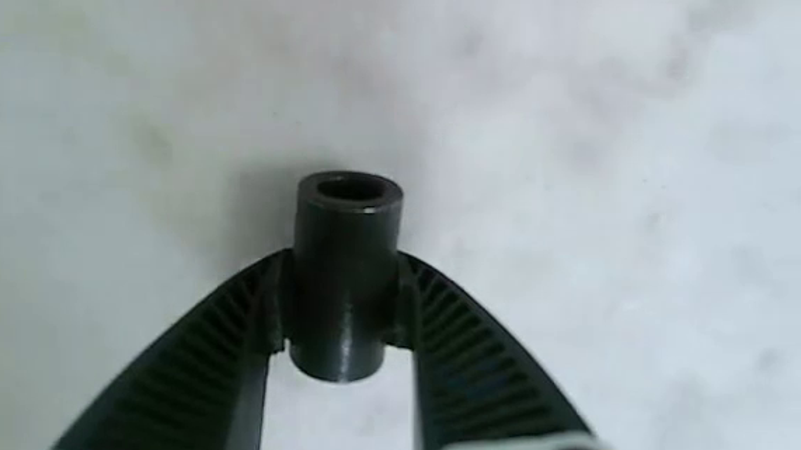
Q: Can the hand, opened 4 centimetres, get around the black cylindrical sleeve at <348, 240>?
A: Yes
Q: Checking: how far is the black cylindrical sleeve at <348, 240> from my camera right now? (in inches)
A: 4.3 inches
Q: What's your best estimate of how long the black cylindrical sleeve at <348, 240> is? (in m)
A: 0.039 metres
